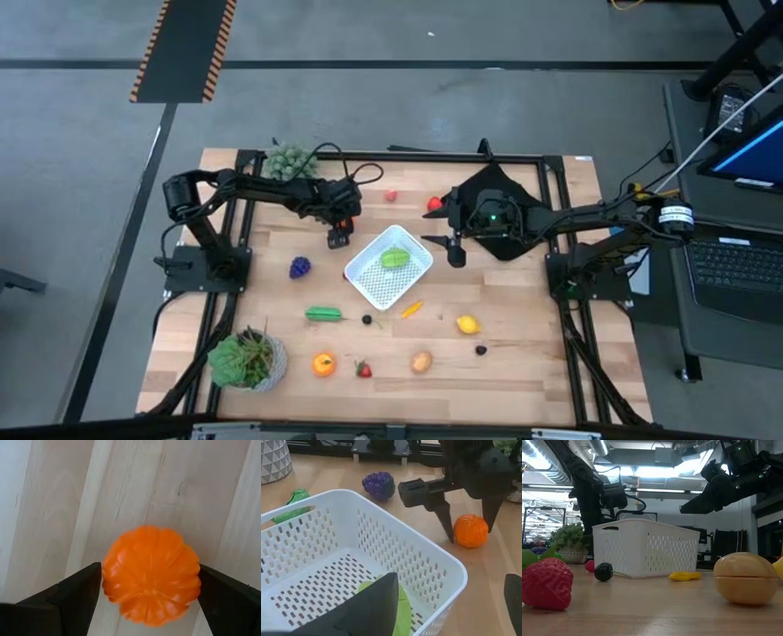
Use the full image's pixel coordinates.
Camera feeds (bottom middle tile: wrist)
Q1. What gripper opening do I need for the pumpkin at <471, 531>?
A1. approx. 0.049 meters

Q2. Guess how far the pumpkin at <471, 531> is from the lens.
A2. approx. 0.342 meters

